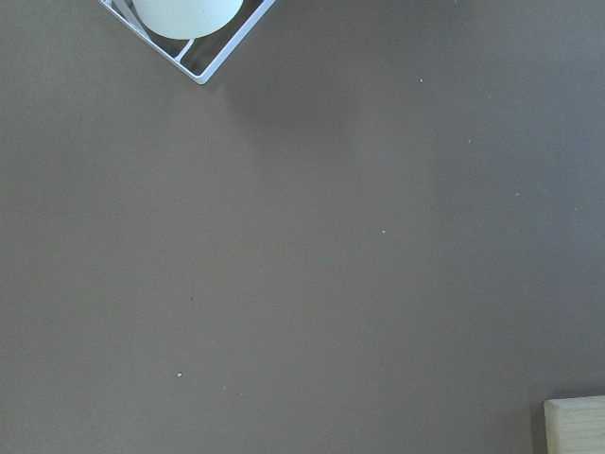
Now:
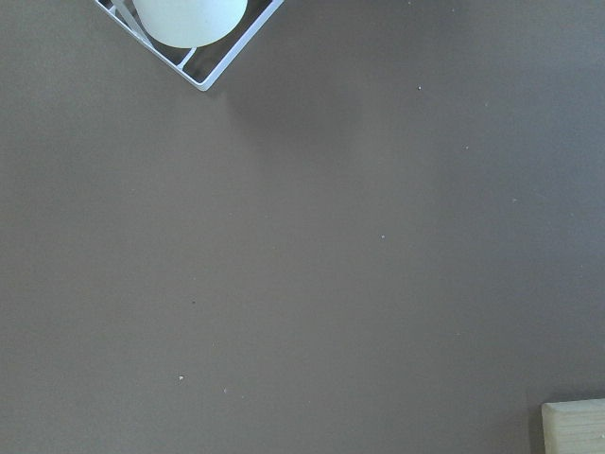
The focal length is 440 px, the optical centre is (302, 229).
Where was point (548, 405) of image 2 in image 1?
[551, 402]
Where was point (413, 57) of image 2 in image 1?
[414, 49]
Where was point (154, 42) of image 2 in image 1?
[151, 33]
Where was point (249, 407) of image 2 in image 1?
[248, 404]
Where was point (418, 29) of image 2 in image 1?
[419, 21]
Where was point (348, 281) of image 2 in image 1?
[348, 277]
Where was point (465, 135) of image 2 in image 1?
[467, 129]
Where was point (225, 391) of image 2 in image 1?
[224, 388]
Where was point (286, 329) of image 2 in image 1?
[286, 326]
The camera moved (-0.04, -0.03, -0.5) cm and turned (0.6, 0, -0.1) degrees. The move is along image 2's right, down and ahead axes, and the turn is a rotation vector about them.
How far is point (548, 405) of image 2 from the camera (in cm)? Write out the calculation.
Match in image 1: (551, 402)
Lens distortion: small
Corrected for the turn = (551, 402) rotated by (-0.6, 0, 0.1) degrees = (552, 408)
Disparity in x = 552 − 548 = 4 px, too small to triangulate
Depth by eye ≈ 35.4 cm
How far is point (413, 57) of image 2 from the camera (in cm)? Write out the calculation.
Match in image 1: (414, 49)
Lens distortion: small
Corrected for the turn = (414, 49) rotated by (-0.6, 0, 0.1) degrees = (414, 55)
Disparity in y = 55 − 57 = -2 px, too small to triangulate
Depth by eye ≈ 38.3 cm
